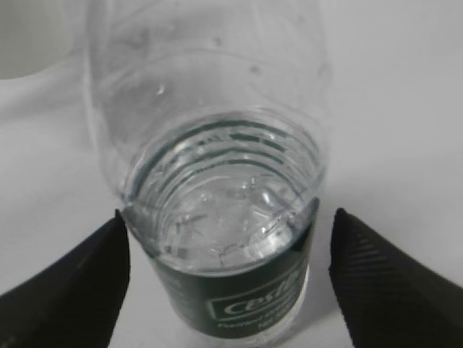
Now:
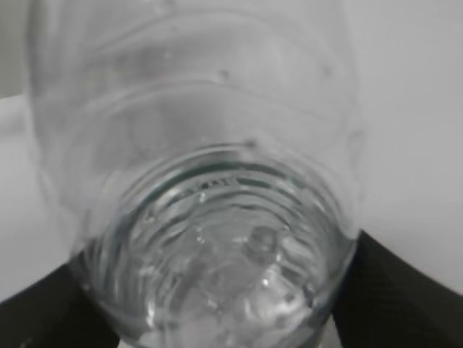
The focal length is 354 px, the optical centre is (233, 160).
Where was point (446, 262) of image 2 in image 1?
[418, 206]
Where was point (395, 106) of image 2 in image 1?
[371, 76]
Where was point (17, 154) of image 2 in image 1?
[22, 136]
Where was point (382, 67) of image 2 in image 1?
[359, 41]
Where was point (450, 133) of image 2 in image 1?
[420, 97]
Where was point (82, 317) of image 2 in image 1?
on the gripper
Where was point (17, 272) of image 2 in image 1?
[38, 238]
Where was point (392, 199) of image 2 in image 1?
[370, 157]
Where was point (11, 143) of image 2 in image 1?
[15, 127]
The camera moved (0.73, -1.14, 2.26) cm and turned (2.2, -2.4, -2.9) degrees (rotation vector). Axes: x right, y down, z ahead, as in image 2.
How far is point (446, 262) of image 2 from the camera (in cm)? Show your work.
Same point in image 1: (418, 206)
Lens distortion: small
Corrected for the turn = (418, 206) rotated by (-2.2, 2.4, 2.9) degrees = (436, 231)
Parallax in y = 231 - 262 = -31 px
Pixels from centre = 231 - 160 = 71 px
Depth = (focal length * move down - pixels from centre * move ahead) / parallax = (354 * (-1.14) - 71 * 2.26) / (-31) = (-403.56 - 160.46) / (-31) = -564.02 / (-31) = 18.2 cm
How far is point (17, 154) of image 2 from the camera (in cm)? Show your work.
Same point in image 1: (22, 136)
Lens distortion: small
Corrected for the turn = (22, 136) rotated by (-2.2, 2.4, 2.9) degrees = (43, 140)
Parallax in x = 43 - 17 = 26 px
Pixels from centre = 43 - 233 = -190 px
Depth = (focal length * move right - pixels from centre * move ahead) / parallax = (354 * 0.73 - (-190) * 2.26) / 26 = (258.42 - (-429.4)) / 26 = 687.82 / 26 = 26.5 cm
